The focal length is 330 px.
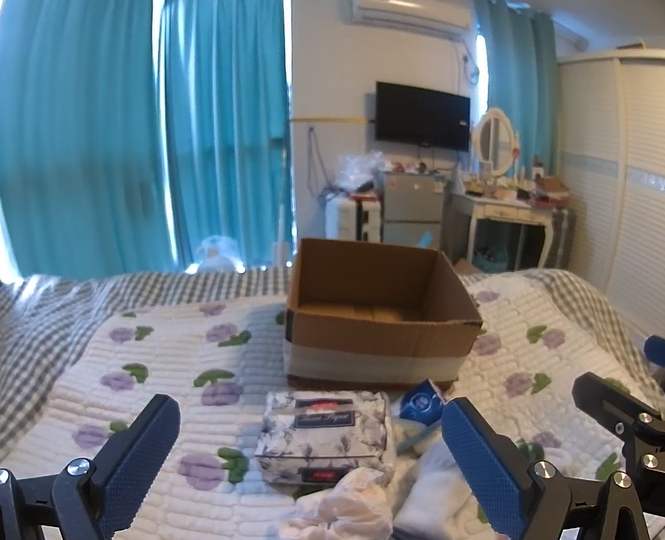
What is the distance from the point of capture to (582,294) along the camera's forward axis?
0.47 meters

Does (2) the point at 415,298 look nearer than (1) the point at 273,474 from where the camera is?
No

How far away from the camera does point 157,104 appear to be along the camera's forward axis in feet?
5.93

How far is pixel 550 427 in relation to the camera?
286 millimetres

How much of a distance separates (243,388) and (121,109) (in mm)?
1822

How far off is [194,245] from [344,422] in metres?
2.28

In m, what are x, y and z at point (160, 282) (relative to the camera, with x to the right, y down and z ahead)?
(-0.344, 0.018, 0.591)

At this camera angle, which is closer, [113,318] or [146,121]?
[113,318]

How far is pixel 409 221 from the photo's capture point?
1971 mm

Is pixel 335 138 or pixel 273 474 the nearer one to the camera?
pixel 273 474

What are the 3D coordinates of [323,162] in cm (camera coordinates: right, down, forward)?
(-5.0, -74.5, 216.1)

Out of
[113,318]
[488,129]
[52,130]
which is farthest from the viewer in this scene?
[488,129]

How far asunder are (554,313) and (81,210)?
166.0 centimetres

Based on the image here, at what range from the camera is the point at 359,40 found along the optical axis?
1.88 metres

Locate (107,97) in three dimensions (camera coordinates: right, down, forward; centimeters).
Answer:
(-112.3, -94.9, 121.3)

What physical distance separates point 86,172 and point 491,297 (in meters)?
1.60

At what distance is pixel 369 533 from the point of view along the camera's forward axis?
0.597ft

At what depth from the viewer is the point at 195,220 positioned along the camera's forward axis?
2218 millimetres

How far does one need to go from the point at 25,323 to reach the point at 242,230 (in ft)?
6.39

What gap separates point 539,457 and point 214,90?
2.45 m

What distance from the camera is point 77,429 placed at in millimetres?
240

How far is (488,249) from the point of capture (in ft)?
7.42

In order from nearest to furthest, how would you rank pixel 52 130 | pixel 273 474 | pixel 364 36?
pixel 273 474
pixel 52 130
pixel 364 36
